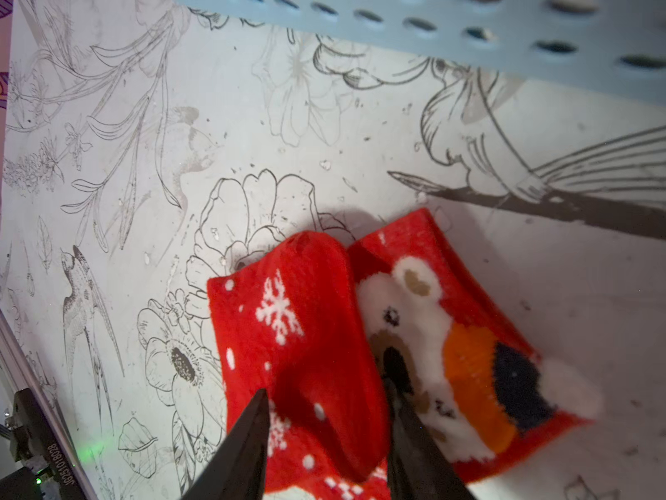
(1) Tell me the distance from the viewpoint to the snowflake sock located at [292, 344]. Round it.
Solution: 10 cm
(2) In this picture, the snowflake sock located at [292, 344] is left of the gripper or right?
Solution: left
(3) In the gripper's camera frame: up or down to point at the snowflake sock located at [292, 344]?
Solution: up
